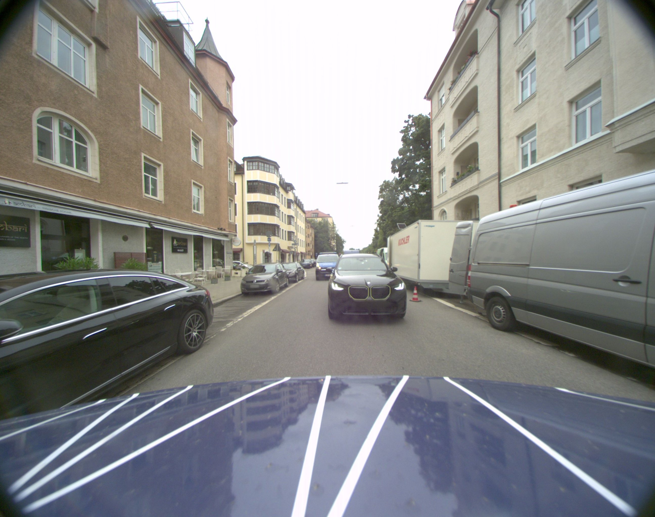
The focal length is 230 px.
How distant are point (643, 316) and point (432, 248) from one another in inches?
236

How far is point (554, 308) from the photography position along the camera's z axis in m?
3.54

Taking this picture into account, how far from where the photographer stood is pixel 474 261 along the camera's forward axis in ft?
18.3

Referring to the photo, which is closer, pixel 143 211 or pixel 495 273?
pixel 495 273

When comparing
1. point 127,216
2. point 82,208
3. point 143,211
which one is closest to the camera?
point 82,208

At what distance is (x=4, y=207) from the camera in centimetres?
637

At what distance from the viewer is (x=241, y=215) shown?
115 ft

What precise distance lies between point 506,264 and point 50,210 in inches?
511

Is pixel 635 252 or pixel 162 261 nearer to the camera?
pixel 635 252

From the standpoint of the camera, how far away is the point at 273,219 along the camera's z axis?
3592 centimetres

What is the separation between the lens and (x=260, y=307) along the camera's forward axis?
830cm

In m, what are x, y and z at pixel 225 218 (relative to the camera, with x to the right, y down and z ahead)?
(-8.49, -3.50, 18.94)

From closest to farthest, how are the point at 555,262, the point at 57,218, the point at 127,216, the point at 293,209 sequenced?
the point at 555,262 < the point at 57,218 < the point at 127,216 < the point at 293,209

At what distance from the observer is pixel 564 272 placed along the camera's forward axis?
3.43 m

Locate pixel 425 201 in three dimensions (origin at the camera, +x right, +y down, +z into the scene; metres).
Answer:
(14.14, -8.78, 33.76)

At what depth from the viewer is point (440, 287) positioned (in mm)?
8414

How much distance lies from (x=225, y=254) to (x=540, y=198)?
68.9 feet

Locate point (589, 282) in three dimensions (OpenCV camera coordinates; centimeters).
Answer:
(353, 30, 312)

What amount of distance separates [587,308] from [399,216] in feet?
106

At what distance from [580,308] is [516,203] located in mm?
12422

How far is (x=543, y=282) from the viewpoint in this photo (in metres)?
3.76

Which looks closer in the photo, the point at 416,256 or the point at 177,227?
the point at 416,256

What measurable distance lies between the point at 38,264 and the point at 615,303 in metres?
13.6
